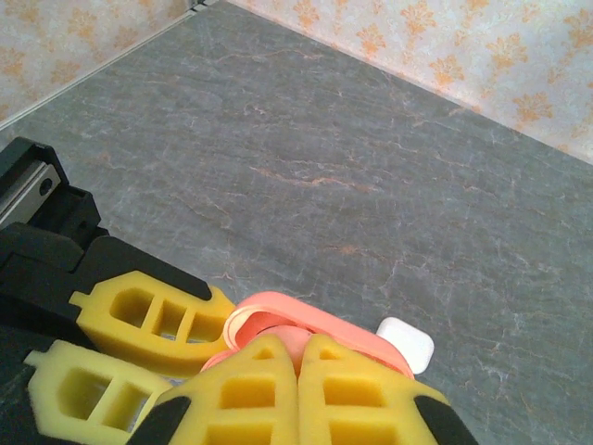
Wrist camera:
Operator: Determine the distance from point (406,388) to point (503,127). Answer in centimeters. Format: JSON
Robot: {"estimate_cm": 61.9}
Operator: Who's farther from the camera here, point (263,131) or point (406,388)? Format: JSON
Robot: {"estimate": "point (263,131)"}
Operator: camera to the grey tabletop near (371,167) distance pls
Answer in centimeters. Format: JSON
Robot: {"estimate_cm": 52.6}
